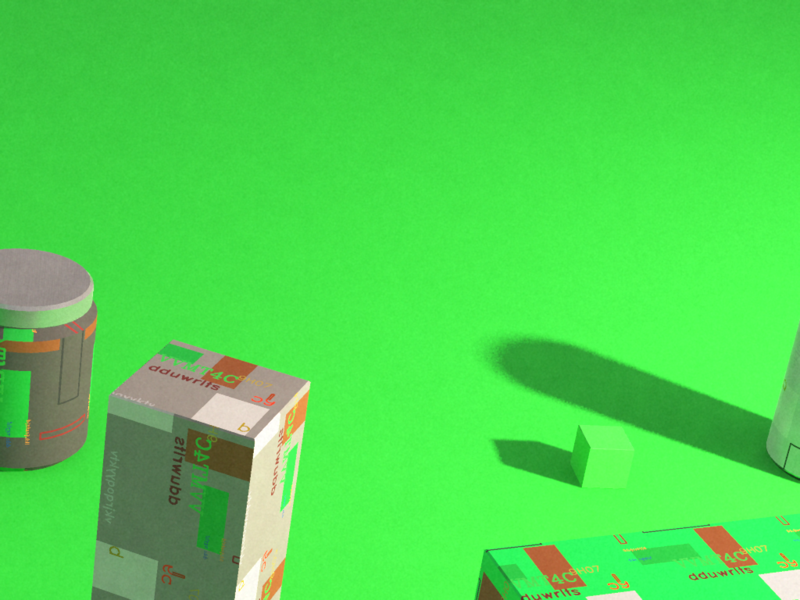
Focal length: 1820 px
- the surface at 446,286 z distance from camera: 1421 millimetres
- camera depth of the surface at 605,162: 1718 millimetres
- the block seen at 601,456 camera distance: 1167 millimetres
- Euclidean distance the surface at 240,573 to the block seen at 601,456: 407 millimetres
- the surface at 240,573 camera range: 813 millimetres
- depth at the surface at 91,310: 1090 millimetres
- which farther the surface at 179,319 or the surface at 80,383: the surface at 179,319
